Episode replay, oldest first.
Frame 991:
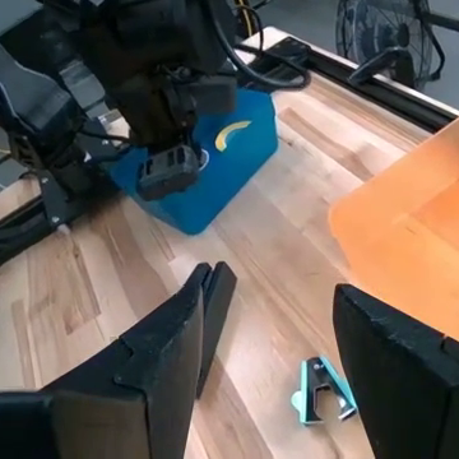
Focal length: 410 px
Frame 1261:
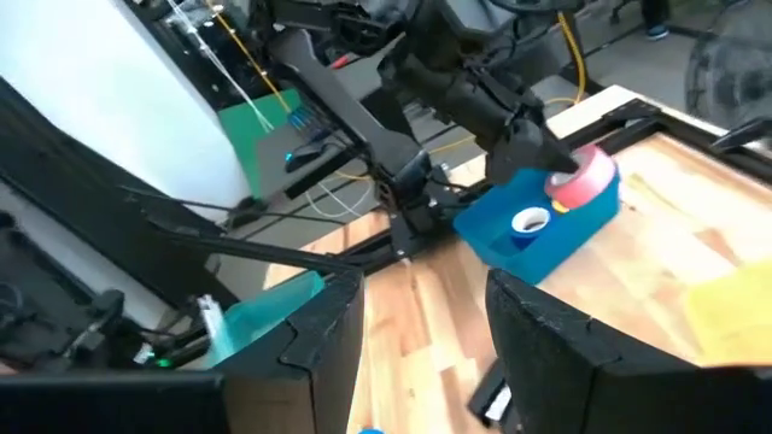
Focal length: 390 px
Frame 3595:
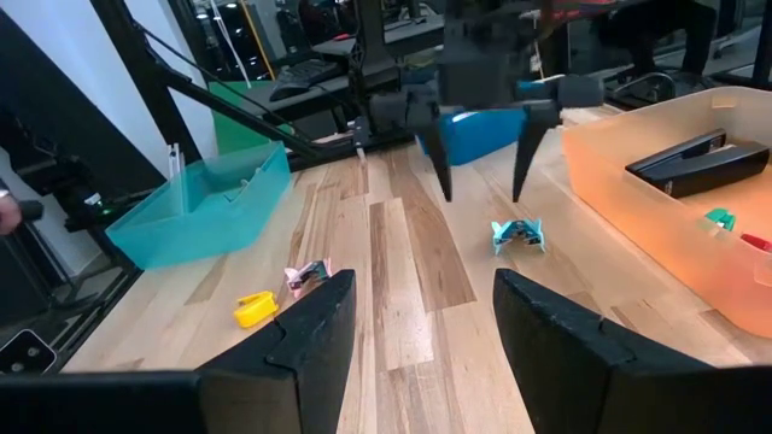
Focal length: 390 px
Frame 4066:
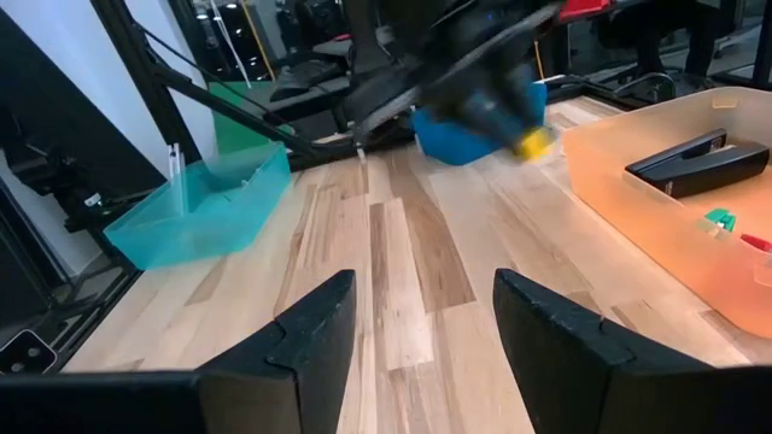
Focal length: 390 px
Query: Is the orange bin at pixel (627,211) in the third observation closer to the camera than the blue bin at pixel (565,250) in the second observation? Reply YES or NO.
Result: YES.
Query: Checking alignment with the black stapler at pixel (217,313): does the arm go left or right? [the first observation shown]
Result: left
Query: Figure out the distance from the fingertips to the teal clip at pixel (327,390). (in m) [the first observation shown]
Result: 0.239
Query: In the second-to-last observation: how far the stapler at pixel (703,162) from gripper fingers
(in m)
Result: 0.388
